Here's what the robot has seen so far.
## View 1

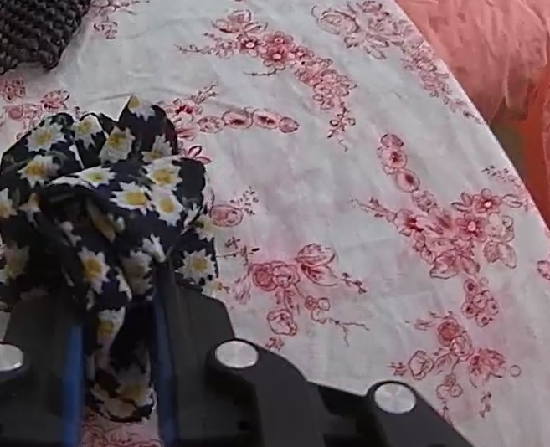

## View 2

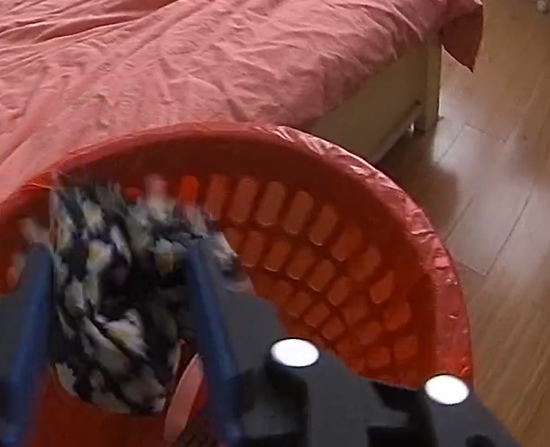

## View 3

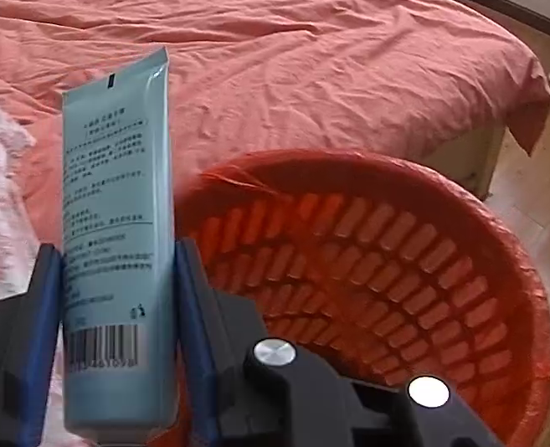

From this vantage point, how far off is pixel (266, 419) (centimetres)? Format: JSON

{"result_cm": 7.9}

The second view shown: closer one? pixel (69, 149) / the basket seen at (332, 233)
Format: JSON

{"result": "basket seen at (332, 233)"}

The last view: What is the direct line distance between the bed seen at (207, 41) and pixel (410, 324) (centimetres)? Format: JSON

{"result_cm": 83.9}

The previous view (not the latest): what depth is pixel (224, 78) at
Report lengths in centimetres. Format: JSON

{"result_cm": 73.1}

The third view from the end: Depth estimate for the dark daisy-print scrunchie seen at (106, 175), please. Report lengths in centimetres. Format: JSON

{"result_cm": 9.9}

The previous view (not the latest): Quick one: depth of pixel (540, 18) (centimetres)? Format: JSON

{"result_cm": 157.0}

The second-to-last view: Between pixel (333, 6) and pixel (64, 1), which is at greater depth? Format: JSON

{"result": "pixel (64, 1)"}

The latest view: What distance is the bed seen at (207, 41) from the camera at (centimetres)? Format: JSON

{"result_cm": 106.0}

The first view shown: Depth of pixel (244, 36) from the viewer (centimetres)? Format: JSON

{"result_cm": 19.7}

